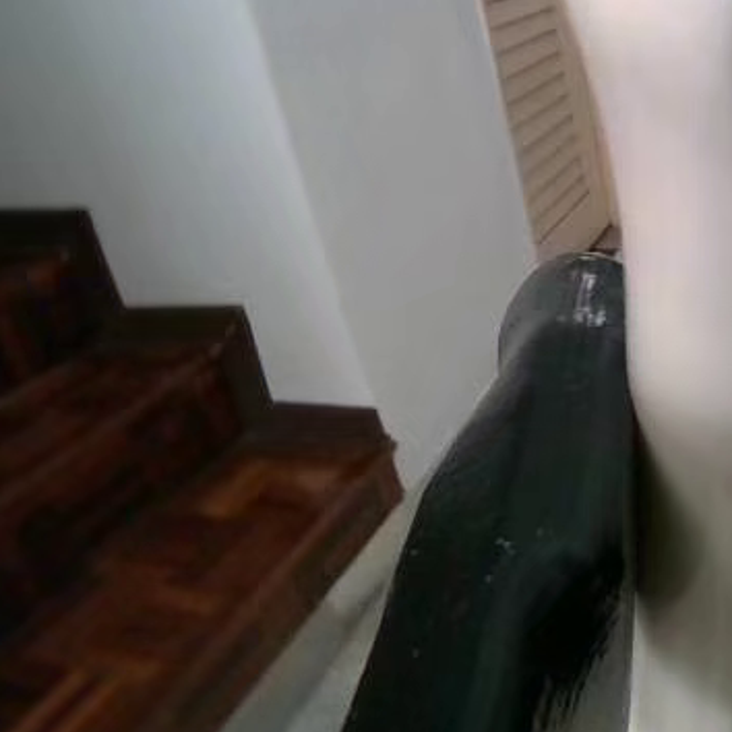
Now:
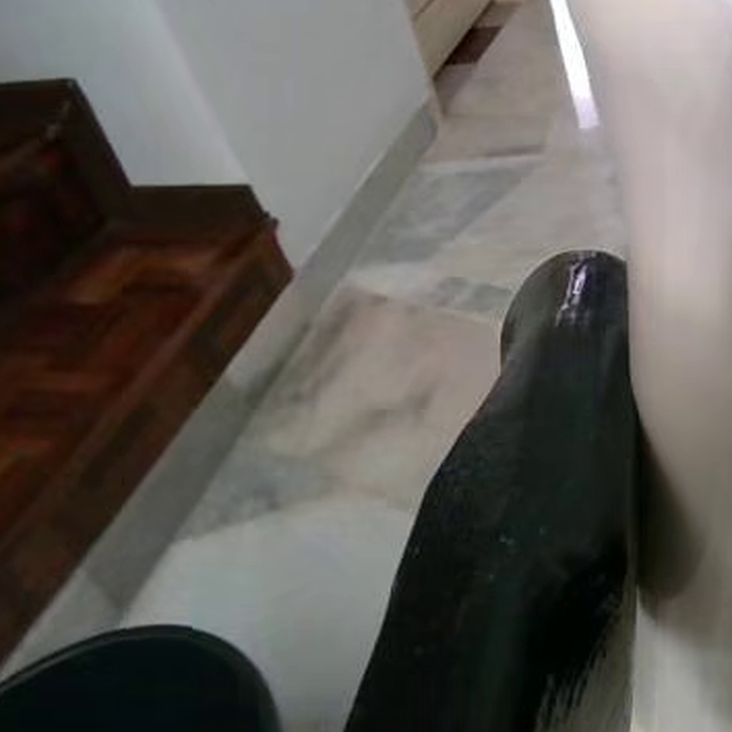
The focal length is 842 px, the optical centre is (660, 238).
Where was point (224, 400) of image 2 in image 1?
[322, 626]
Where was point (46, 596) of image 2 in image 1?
out of view
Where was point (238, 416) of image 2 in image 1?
[333, 644]
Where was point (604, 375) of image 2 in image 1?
on the gripper
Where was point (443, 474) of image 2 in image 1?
on the gripper
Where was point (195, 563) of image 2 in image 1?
out of view
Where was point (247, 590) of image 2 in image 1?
out of view
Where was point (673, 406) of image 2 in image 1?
moved
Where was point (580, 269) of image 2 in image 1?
on the gripper
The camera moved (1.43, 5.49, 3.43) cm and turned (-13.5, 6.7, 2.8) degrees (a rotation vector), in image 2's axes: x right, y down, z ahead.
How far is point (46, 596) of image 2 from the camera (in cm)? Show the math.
Match in image 1: out of view, so can't triangulate
Estimated depth ≈ 80.5 cm
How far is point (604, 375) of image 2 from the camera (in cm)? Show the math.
Match in image 1: it moves with the camera, so can't triangulate
Estimated depth ≈ 6.6 cm
